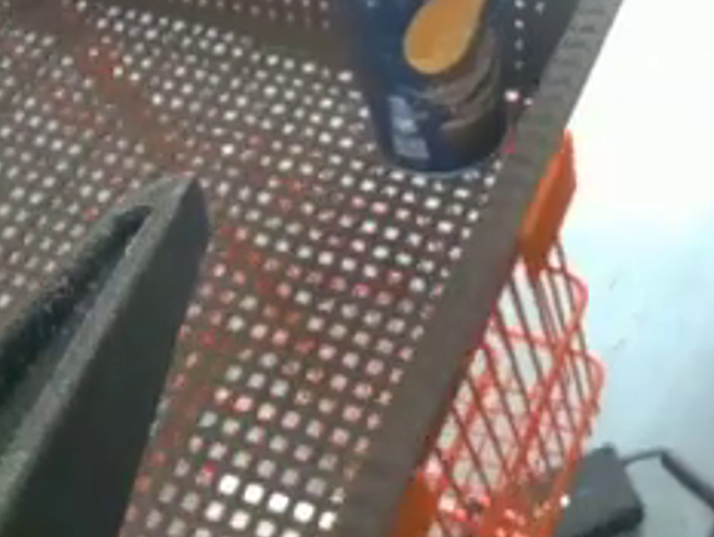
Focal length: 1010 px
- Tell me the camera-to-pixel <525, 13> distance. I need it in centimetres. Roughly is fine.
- 47 cm
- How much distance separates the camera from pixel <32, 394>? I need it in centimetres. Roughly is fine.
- 10 cm
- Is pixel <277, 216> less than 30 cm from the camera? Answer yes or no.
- No
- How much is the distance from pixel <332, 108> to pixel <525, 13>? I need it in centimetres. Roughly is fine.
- 11 cm
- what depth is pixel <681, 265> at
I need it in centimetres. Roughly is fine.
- 128 cm
